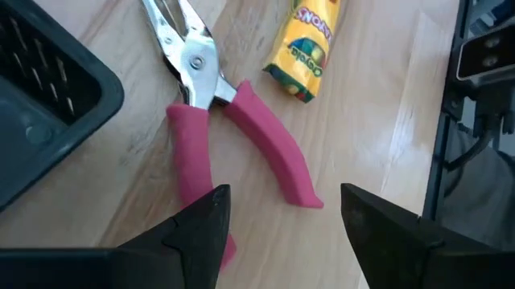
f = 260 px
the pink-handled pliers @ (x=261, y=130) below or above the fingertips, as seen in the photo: Above.
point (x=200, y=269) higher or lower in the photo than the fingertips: Lower.
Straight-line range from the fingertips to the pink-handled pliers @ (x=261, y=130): 3 cm.
